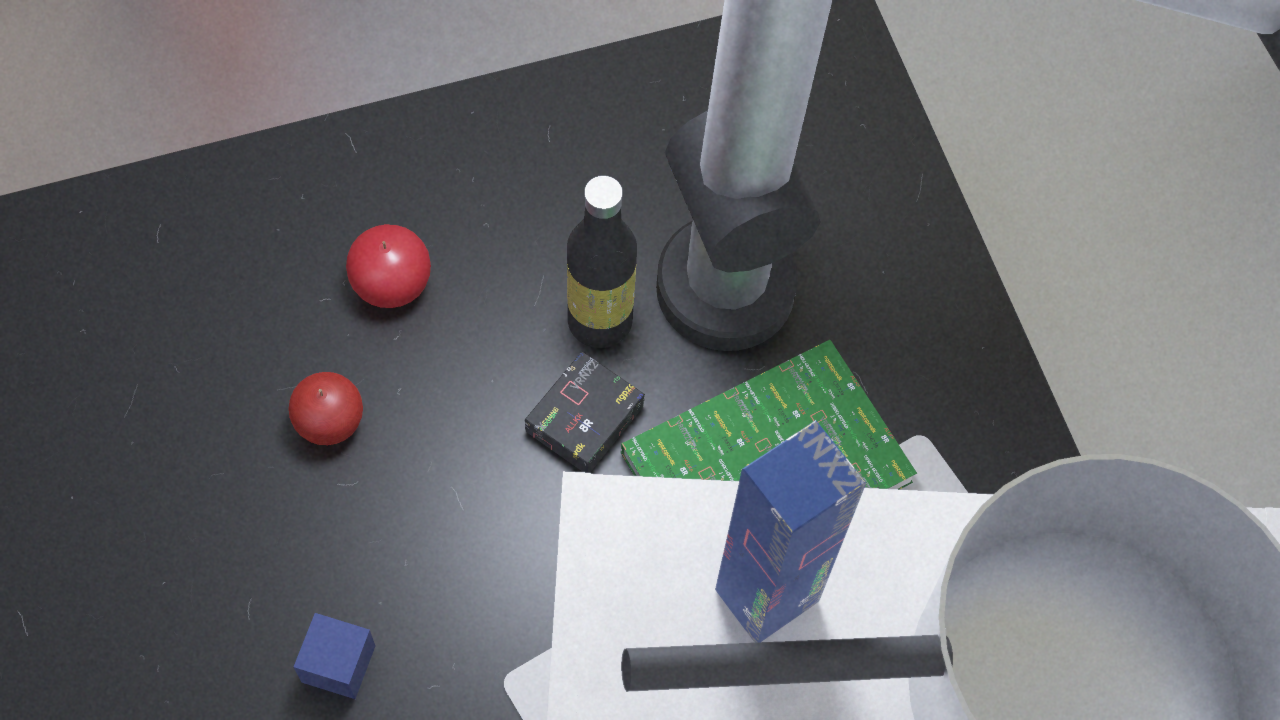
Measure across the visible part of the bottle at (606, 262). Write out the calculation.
Actual size: about 5.8 cm
Endpoints: (567, 262), (636, 262)
Size in the image = 636 - 567 = 69 px
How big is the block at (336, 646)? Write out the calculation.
Actual size: about 5.6 cm
Endpoints: (323, 688), (345, 622)
Size in the image = sqrt((345 - 323)^2 + (688 - 622)^2) = 70 px
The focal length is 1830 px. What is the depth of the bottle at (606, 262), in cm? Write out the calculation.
Depth = focal length * actual size / size in the image = 1830 * 5.8 / 69 = 153.8 cm
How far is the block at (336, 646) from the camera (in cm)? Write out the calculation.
Depth = focal length * actual size / size in the image = 1830 * 5.6 / 70 = 146.4 cm
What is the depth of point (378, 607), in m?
1.563
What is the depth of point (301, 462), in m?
1.616
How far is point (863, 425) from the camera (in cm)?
162.0
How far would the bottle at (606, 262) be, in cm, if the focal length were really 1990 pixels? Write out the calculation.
Depth = focal length * actual size / size in the image = 1990 * 5.8 / 69 = 167.3 cm
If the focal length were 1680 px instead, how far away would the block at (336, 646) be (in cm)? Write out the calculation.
Depth = focal length * actual size / size in the image = 1680 * 5.6 / 70 = 134.4 cm
